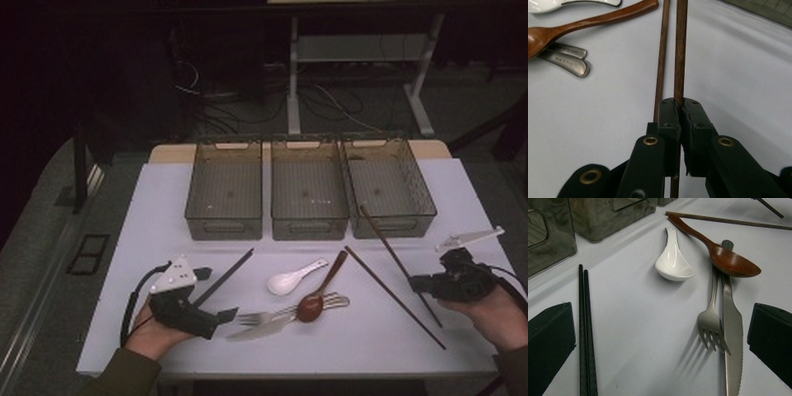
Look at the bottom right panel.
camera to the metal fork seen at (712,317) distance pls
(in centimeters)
17.8 centimeters

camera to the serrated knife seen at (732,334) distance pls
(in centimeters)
16.8 centimeters

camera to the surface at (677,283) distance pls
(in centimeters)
20.3 centimeters

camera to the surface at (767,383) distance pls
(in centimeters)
14.4 centimeters

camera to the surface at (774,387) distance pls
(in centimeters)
14.3 centimeters

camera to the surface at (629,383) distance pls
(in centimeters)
12.4 centimeters

